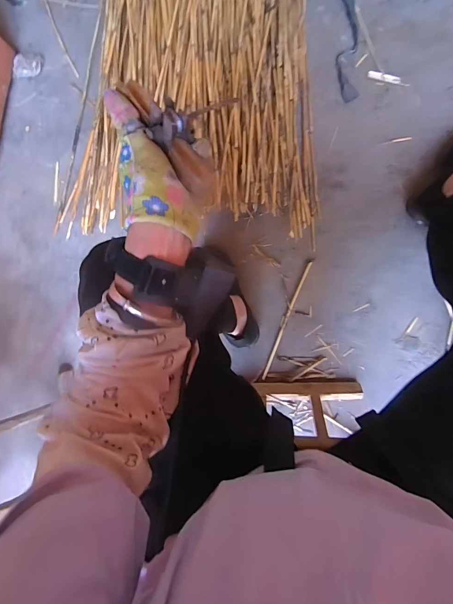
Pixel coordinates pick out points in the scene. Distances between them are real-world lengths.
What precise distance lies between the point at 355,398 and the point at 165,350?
0.594 meters

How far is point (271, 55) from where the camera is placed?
28.18 inches

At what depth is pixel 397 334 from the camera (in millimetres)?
750

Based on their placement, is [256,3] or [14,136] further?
[14,136]

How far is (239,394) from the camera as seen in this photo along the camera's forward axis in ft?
1.348

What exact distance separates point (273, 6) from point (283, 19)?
5.1cm

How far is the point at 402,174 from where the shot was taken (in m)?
0.720

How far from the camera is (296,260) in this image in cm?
74.7

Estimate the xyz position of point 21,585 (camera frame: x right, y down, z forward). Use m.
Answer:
(-0.096, 0.129, 0.180)

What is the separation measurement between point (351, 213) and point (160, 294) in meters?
0.617

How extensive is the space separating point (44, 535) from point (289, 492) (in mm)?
160

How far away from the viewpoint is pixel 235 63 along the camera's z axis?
686mm

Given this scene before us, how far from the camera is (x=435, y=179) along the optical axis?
68.5 cm

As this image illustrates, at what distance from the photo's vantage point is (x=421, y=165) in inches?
28.04

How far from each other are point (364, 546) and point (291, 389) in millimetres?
541

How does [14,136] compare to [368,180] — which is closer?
[368,180]

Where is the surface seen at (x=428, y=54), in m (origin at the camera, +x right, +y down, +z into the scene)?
(0.497, -0.608, 0.697)

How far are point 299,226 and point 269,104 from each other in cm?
30.7

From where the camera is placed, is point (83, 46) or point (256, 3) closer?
point (256, 3)

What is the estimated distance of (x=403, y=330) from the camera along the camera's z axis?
74.8 cm

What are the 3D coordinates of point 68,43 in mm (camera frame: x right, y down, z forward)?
(-437, -722, 792)
